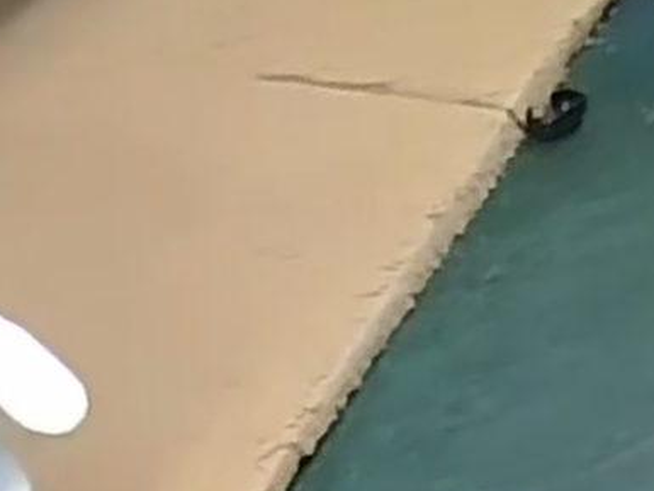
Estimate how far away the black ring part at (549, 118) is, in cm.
83.4
